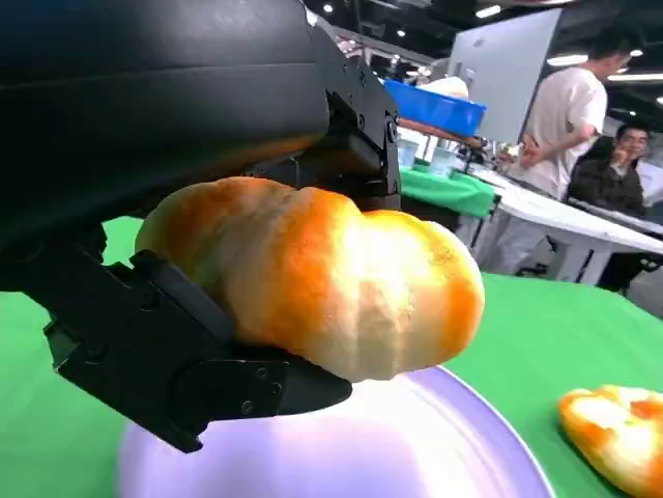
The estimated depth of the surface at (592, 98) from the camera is 191 cm.
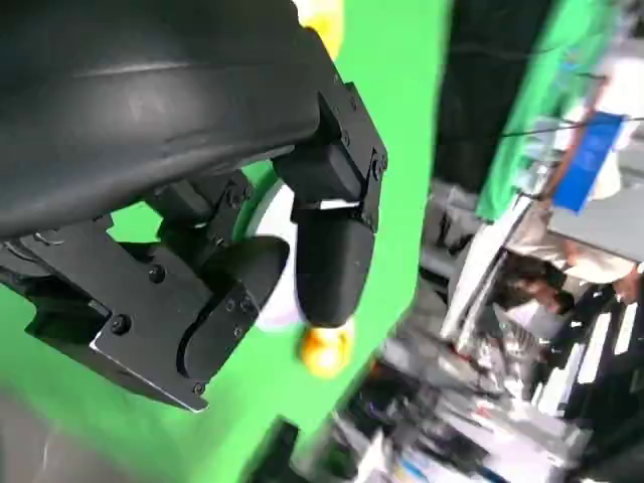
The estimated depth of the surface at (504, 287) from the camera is 288 cm.
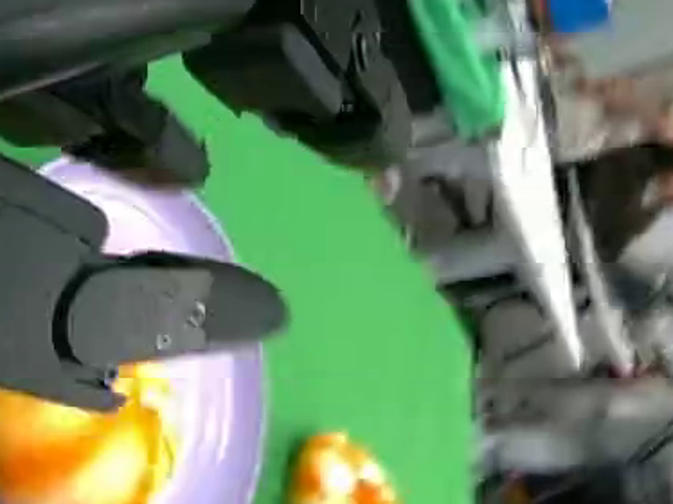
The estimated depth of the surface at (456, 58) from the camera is 94 cm.
